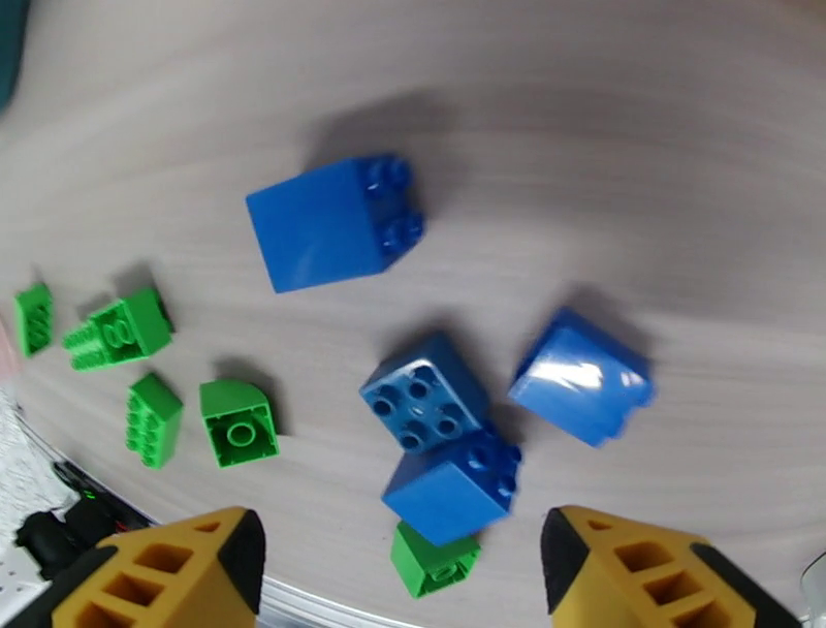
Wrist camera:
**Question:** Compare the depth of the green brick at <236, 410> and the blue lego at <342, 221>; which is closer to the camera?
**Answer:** The blue lego is closest.

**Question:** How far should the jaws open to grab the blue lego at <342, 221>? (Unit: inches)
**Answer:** That'd be about 1.2 in.

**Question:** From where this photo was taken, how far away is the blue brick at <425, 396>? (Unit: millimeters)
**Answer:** 138 mm, roughly.

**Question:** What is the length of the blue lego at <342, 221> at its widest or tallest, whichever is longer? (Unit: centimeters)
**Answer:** Roughly 4.6 cm at its longest.

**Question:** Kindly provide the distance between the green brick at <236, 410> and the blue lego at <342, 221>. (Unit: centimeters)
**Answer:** Looks like 10.7 cm.

